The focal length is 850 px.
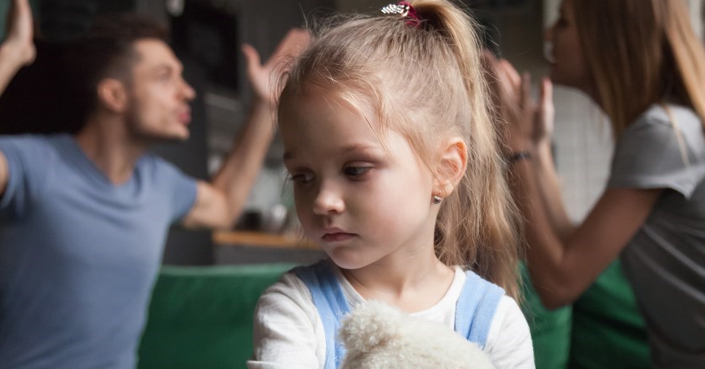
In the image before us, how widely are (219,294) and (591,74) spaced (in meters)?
1.04

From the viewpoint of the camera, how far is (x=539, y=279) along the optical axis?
124 centimetres

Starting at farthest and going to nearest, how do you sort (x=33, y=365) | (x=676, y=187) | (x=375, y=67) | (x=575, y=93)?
(x=575, y=93) → (x=33, y=365) → (x=676, y=187) → (x=375, y=67)

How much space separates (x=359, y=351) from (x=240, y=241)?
315 centimetres

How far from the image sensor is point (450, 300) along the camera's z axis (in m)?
0.72

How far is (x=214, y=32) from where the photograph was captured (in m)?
4.44

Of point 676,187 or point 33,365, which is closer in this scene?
point 676,187

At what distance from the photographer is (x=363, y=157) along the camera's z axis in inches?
26.1

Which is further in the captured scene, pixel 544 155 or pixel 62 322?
pixel 62 322

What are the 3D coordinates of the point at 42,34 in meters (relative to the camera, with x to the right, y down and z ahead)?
(-1.30, -0.63, 3.62)

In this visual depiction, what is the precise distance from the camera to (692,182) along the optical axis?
127cm

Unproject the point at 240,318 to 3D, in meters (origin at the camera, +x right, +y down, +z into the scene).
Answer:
(-0.26, 0.31, 1.98)

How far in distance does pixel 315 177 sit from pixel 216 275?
4.68 feet

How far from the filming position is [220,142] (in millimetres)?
4595

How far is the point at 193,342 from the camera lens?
1.98 metres

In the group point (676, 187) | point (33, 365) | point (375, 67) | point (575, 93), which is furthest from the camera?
point (575, 93)

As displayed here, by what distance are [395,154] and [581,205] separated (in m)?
4.70

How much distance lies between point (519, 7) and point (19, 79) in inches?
120

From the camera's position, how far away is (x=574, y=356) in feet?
6.11

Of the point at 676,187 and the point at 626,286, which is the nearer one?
the point at 676,187

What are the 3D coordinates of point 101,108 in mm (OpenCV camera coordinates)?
(-557, -168, 1905)

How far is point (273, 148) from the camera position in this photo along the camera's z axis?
5165mm

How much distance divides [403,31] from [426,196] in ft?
0.48
